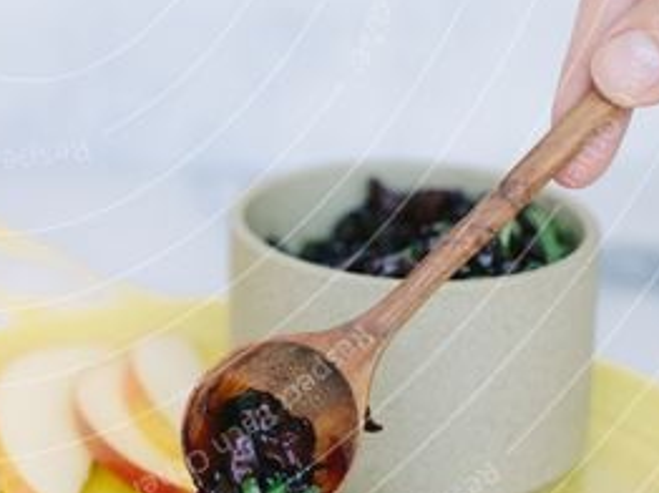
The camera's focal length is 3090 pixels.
The apple slice located at (38, 436) lies at roughly 67.0 centimetres from the camera.
